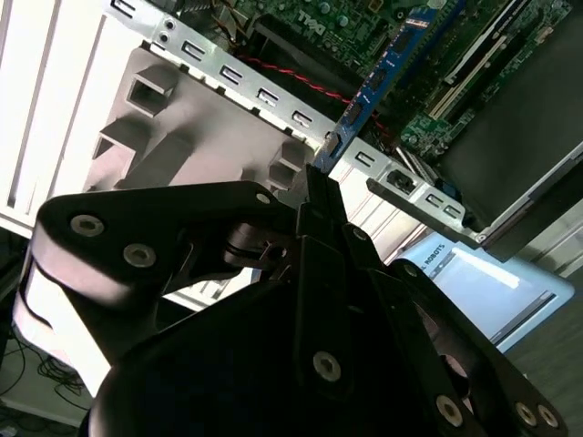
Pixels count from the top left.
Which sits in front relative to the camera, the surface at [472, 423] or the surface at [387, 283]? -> The surface at [472, 423].
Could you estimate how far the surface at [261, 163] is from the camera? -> 392 millimetres.
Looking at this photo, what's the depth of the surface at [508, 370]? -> 92 millimetres.
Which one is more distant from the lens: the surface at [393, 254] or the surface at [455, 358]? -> The surface at [393, 254].
